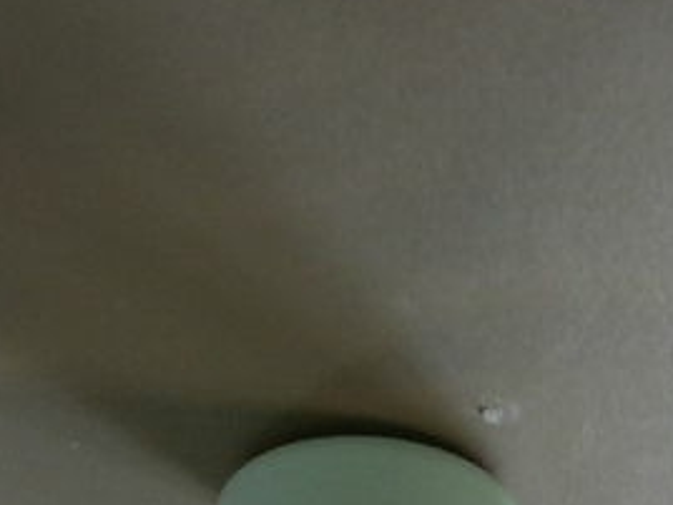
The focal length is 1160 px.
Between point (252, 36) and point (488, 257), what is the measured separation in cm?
5.0

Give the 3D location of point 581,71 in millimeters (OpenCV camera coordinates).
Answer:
(29, -22, 136)

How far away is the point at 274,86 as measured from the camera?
0.14 metres

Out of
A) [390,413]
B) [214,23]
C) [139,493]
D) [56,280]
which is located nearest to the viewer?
[214,23]

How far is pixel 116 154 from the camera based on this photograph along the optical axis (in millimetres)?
158

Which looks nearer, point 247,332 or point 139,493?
point 247,332

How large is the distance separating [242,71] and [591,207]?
5.0 cm

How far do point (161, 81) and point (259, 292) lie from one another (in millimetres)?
44

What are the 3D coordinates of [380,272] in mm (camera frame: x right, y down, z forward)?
(7, 3, 172)

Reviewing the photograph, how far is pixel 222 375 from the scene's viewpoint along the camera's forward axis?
20.0 cm

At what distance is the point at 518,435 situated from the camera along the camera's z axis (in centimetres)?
20.6

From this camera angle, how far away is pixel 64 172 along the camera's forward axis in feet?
0.53

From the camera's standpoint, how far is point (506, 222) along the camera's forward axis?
0.16m

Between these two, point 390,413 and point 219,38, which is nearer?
point 219,38

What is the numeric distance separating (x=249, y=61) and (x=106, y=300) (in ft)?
0.20

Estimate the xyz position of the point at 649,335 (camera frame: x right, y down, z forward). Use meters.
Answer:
(0.048, 0.013, 0.177)

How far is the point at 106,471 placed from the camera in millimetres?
232

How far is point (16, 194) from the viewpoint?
0.17 m

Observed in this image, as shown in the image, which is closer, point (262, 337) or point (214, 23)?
point (214, 23)

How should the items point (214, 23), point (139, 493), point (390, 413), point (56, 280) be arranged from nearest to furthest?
point (214, 23) → point (56, 280) → point (390, 413) → point (139, 493)

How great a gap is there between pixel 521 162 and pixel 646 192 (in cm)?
1.8

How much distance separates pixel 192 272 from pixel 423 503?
5.8 cm

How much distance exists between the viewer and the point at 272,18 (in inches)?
5.35
